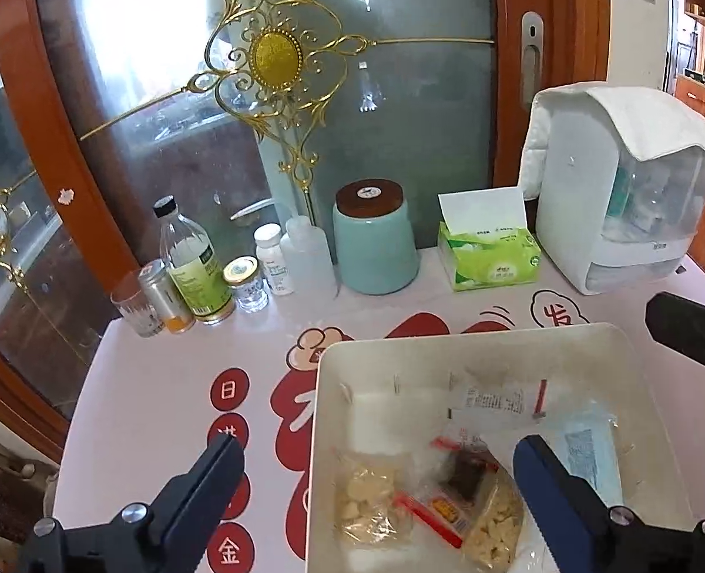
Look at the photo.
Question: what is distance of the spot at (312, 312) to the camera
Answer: Roughly 0.496 meters

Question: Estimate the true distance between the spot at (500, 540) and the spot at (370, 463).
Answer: Roughly 0.139 meters

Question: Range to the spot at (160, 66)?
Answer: Roughly 0.357 meters

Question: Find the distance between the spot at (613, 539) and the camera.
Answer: Roughly 0.048 meters

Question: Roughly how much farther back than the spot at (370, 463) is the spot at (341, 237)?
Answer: Roughly 0.155 meters

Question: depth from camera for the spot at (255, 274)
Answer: Roughly 0.487 meters

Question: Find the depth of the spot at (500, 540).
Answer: Roughly 0.223 meters

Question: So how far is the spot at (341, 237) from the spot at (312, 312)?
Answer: Roughly 0.112 meters

